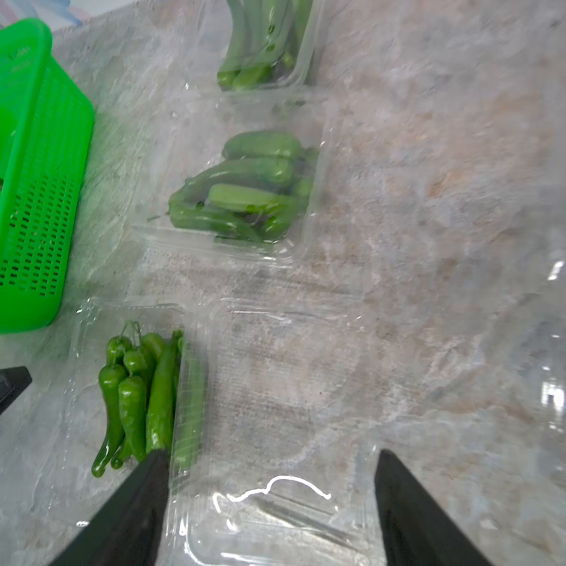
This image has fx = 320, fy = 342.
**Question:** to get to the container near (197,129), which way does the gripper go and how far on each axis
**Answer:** 9.8 centimeters left, 7.2 centimeters up and 34.9 centimeters forward in the gripper frame.

